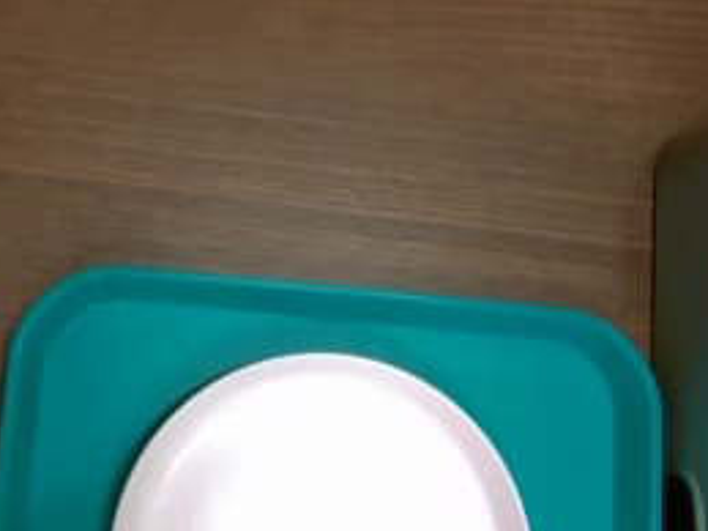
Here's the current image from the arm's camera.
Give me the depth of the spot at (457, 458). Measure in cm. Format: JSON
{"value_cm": 41.7}

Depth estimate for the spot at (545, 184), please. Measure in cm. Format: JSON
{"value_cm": 47.3}

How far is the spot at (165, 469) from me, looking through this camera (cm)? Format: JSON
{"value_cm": 38.4}

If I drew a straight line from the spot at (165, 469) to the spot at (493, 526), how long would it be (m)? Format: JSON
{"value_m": 0.150}

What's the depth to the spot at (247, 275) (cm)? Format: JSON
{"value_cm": 42.4}

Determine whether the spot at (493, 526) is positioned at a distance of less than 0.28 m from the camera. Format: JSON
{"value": false}

